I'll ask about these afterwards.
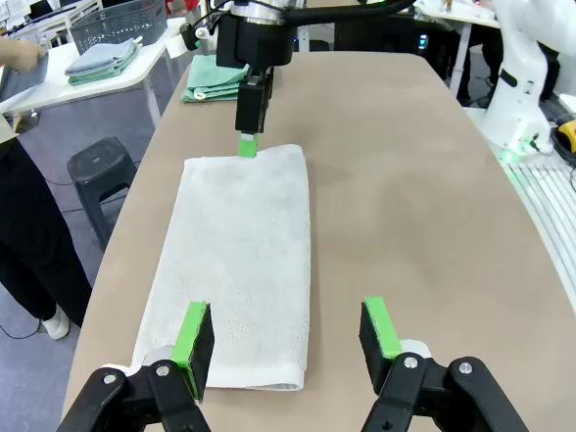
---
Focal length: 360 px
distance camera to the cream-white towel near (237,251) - 42.2 cm
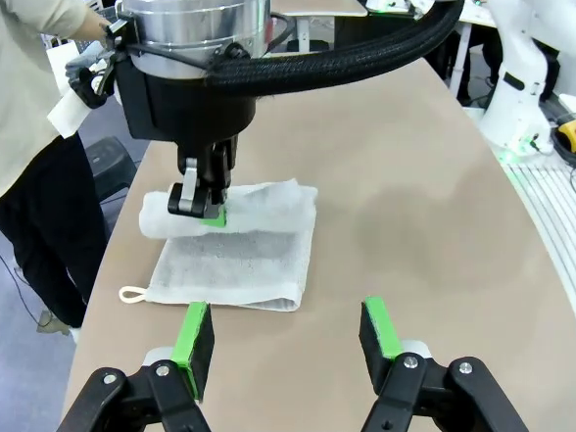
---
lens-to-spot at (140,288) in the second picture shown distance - 38.6 cm
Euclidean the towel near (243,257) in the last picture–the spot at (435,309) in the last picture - 22.8 cm
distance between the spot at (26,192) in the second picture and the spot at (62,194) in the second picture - 8.4 cm
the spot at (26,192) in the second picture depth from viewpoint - 60.2 cm
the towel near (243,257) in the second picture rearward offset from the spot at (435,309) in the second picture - 5.9 cm
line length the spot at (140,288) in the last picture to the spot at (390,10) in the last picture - 181.7 cm
